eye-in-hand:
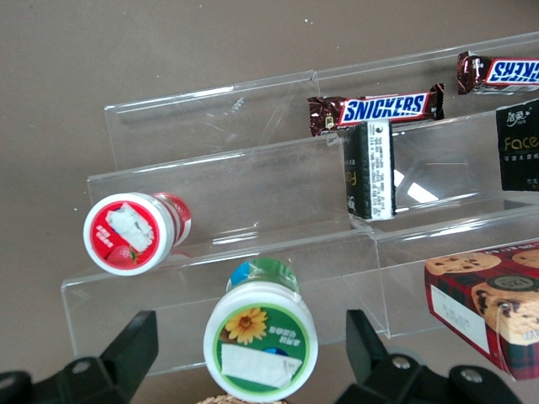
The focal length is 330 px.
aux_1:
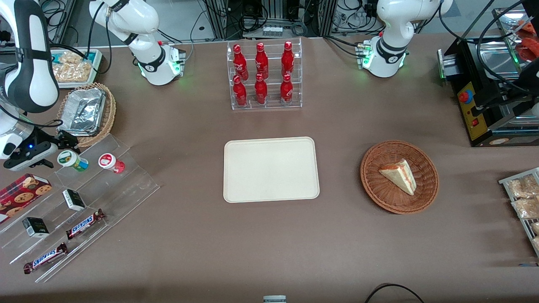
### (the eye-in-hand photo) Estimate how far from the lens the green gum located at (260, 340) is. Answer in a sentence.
The green gum located at (260, 340) is at a depth of 14.9 centimetres.

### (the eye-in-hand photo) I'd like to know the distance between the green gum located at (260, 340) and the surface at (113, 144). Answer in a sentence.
Going straight from the green gum located at (260, 340) to the surface at (113, 144) covers 31.9 centimetres.

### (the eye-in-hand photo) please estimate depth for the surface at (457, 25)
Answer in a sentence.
Relative to the camera, the surface at (457, 25) sits at a depth of 38.0 centimetres.

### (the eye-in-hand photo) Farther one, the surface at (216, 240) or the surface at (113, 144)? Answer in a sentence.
Of the surface at (216, 240) and the surface at (113, 144), the one farther from the camera is the surface at (113, 144).

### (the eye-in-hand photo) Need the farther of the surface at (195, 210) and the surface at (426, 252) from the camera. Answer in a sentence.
Of the two, the surface at (195, 210) and the surface at (426, 252), the farther is the surface at (195, 210).

